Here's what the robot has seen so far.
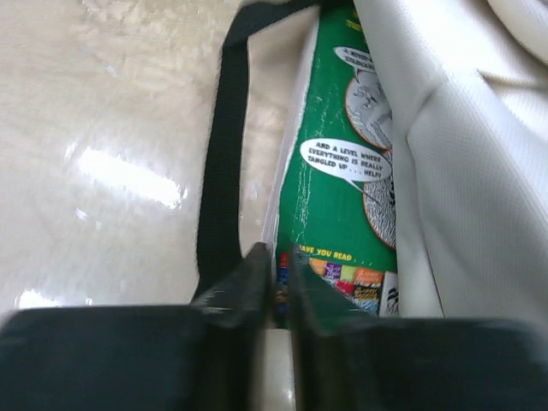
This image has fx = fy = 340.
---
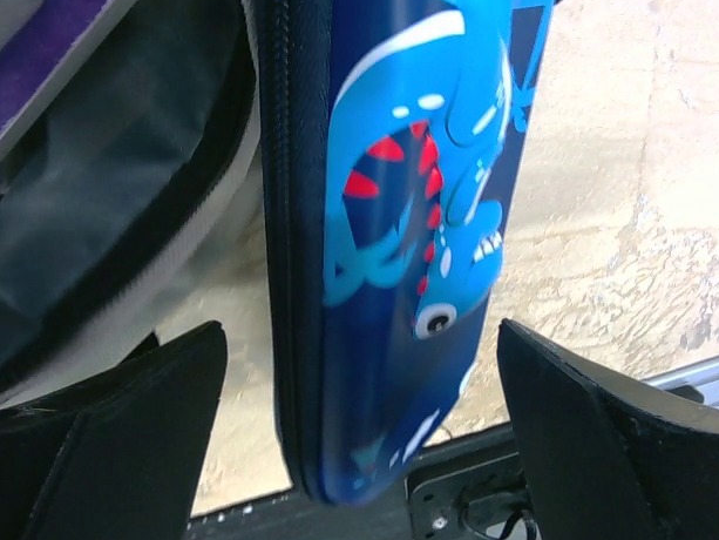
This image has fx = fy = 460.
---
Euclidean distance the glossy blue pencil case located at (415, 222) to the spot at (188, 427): 8 centimetres
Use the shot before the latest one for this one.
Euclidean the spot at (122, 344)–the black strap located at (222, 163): 15 centimetres
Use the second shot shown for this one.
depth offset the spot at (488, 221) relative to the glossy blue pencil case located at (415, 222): 3 centimetres
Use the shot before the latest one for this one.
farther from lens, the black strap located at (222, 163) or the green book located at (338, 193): The black strap
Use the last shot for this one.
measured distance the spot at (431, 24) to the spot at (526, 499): 29 centimetres
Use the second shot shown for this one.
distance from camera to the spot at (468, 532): 29 centimetres
